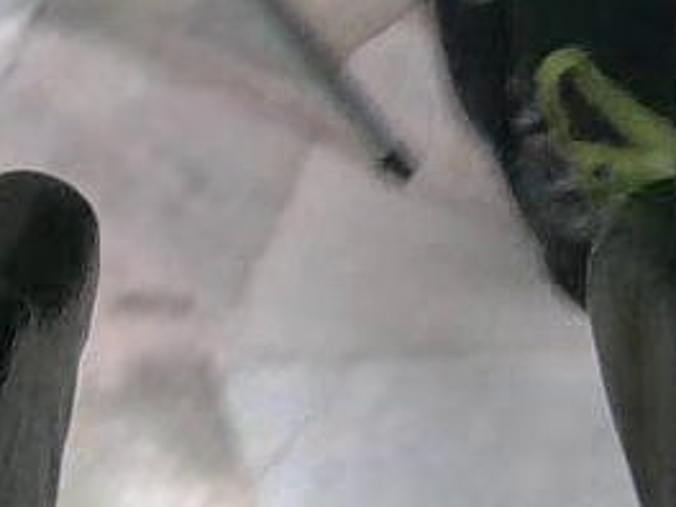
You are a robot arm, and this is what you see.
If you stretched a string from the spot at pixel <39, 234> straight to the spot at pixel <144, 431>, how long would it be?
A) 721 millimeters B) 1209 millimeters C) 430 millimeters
A
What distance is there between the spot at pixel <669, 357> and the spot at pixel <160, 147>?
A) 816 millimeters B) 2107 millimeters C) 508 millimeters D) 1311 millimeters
A
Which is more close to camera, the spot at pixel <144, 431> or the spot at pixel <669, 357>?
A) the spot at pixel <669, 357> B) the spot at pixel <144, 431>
A
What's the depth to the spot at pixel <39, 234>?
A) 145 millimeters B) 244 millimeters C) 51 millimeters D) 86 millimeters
D
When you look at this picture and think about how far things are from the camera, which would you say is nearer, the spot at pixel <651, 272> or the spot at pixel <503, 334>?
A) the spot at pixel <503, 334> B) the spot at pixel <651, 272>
B
